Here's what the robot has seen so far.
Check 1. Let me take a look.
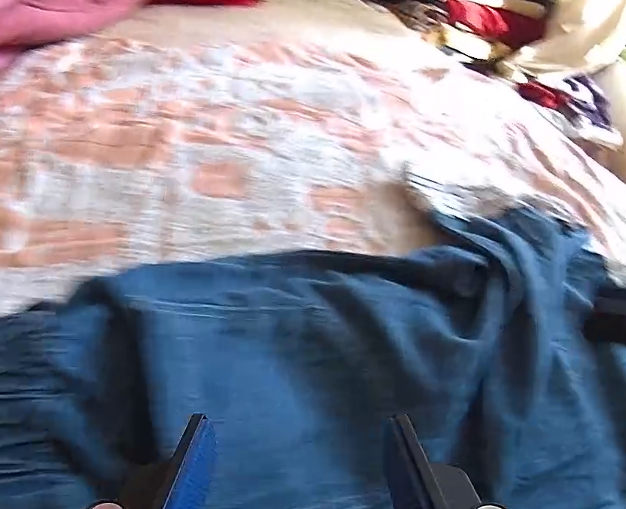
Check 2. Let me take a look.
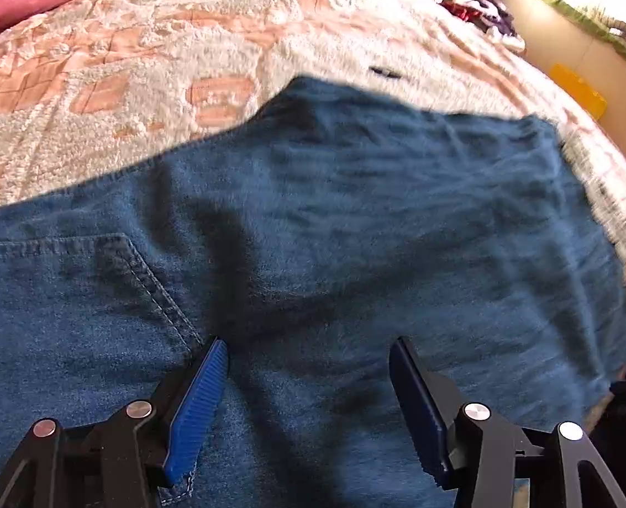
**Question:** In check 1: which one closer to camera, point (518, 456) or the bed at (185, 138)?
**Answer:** Point (518, 456).

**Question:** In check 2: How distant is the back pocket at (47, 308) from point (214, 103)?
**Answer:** Just about 16 cm.

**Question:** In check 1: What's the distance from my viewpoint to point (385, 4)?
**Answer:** Its depth is about 160 cm.

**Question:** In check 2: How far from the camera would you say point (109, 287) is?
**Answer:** The depth is 11 cm.

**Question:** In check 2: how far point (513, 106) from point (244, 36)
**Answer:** About 27 cm, straight-line.

